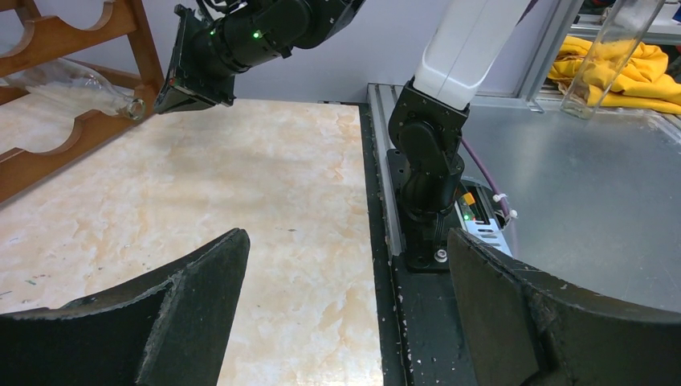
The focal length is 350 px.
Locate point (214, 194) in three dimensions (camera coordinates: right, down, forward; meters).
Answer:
(-0.156, 0.001, 0.408)

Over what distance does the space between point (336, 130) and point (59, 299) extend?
0.379 metres

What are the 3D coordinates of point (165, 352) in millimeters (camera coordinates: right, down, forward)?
(-44, 39, 84)

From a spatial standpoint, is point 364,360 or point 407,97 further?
point 407,97

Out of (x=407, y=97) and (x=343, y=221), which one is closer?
(x=407, y=97)

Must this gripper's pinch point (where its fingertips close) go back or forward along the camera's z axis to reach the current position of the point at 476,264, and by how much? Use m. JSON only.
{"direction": "back", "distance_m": 0.034}

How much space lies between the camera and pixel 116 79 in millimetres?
514

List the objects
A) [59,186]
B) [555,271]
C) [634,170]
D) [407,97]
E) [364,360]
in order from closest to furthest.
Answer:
[364,360], [407,97], [555,271], [59,186], [634,170]

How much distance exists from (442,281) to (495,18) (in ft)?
0.761

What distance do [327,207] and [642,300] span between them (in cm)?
33.8

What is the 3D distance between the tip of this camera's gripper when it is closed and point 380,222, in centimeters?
26.2

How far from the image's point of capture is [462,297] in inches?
5.10

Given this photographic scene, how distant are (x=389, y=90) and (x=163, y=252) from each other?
0.469 meters

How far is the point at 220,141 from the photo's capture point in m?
0.485

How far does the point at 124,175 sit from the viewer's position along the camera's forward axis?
41.7 centimetres

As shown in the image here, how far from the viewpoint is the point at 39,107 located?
1.678 ft

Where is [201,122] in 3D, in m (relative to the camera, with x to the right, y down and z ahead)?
(-0.216, -0.105, 0.516)

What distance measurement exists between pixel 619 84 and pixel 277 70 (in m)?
0.628

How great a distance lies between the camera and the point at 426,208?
381 mm

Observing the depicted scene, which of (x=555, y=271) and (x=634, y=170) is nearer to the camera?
(x=555, y=271)

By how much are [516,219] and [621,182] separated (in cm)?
20.5

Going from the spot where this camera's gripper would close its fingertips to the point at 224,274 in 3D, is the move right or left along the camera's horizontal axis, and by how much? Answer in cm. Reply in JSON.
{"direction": "left", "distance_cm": 4.3}

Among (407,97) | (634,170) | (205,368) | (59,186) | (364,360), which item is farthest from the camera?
(634,170)

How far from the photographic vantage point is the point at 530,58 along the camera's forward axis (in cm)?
61.8

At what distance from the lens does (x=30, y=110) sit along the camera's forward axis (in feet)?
1.649

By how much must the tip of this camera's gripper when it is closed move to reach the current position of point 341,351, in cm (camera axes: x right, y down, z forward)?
(-0.4, 11.1, 13.6)

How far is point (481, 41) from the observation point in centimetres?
26.6
